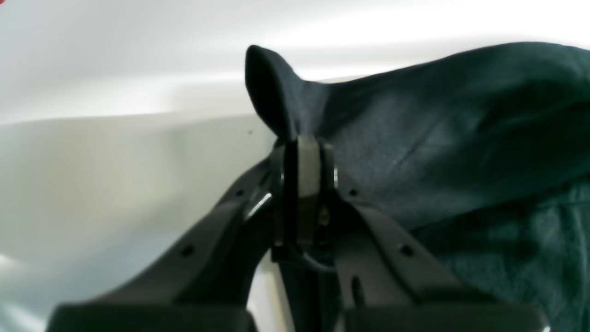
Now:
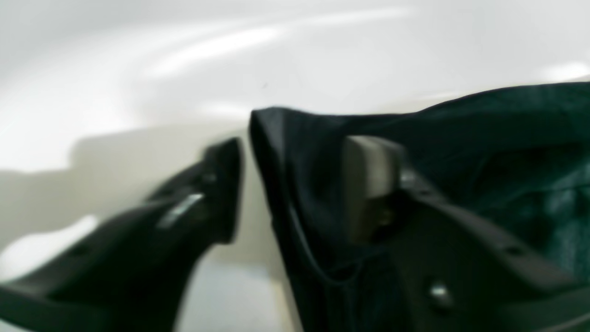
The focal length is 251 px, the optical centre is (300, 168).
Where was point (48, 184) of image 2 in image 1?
[27, 227]
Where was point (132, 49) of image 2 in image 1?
[122, 93]
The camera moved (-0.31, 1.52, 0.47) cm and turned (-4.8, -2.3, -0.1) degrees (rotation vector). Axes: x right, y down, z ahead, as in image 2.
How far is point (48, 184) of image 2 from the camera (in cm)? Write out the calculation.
In image 1: (27, 227)
Lens distortion: too large to triangulate
Depth by eye ≈ 17.9 cm
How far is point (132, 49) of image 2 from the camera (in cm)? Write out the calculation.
In image 1: (122, 93)
Lens distortion: small
Without the rotation = (122, 93) rotated by (4.8, 2.3, 0.1) degrees = (132, 72)
Shift in y = 72 − 49 = 23 px
Pixels from centre = 72 − 168 = -96 px
Depth = (focal length × move down − pixels from centre × move ahead) ÷ shift = (251 × 1.52 − (-96) × 0.47) ÷ 23 = (381.52 − (-45.12)) ÷ 23 = 426.64 ÷ 23 = 18.5 cm
